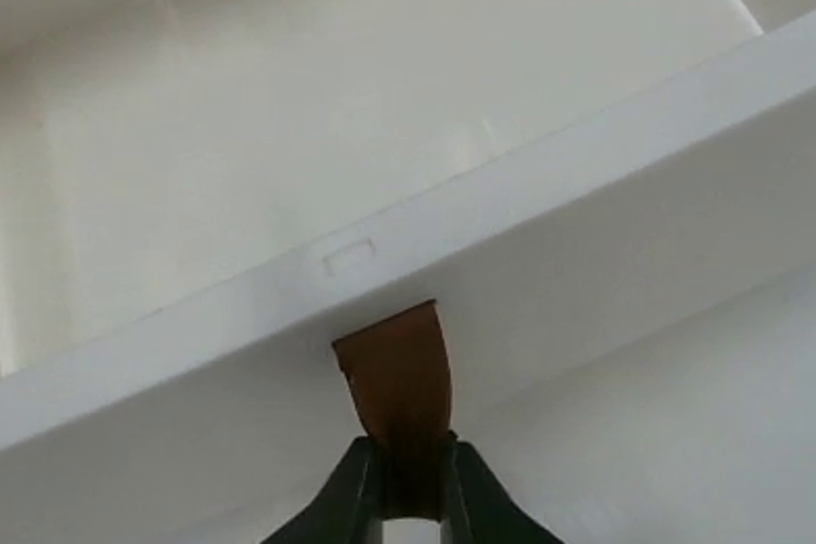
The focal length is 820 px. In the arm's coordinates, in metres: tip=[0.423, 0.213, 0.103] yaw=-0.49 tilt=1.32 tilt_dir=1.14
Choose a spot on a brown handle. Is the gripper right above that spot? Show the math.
Brown handle: at (395, 370)
Where the gripper would land: (411, 467)
Offset right in the picture ≈ 0.001 m
Offset up in the picture ≈ 0.014 m
Picture right, in the arm's axes = (cos(yaw), sin(yaw)) = (cos(-0.49), sin(-0.49)) = (0.882, -0.471)
Picture up, in the arm's axes = (-sin(yaw), cos(yaw)) = (0.471, 0.882)
Move = offset right × picture right + offset up × picture up = 0.001 × (0.882, -0.471) + 0.014 × (0.471, 0.882) = (0.007, 0.012) m
New position = tip + move = (0.423, 0.213) + (0.007, 0.012) = (0.430, 0.225) m
Length of the move = √(0.007² + 0.012²) = 0.014 m
Lined up (within 0.02 m)? 0.014 < 0.02, so yes
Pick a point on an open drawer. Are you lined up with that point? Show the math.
Open drawer: at (619, 194)
Where the gripper would land: (411, 467)
Offset right in the picture ≈ 0.041 m
Offset up in the picture ≈ 0.038 m
Picture right, in the arm's axes = (cos(yaw), sin(yaw)) = (cos(-0.49), sin(-0.49)) = (0.882, -0.471)
Picture up, in the arm's axes = (-sin(yaw), cos(yaw)) = (0.471, 0.882)
Move = offset right × picture right + offset up × picture up = 0.041 × (0.882, -0.471) + 0.038 × (0.471, 0.882) = (0.054, 0.014) m
New position = tip + move = (0.423, 0.213) + (0.054, 0.014) = (0.477, 0.227) m
Length of the move = √(0.054² + 0.014²) = 0.056 m
Lined up (within 0.02 m)? 0.056 ≥ 0.02, so no
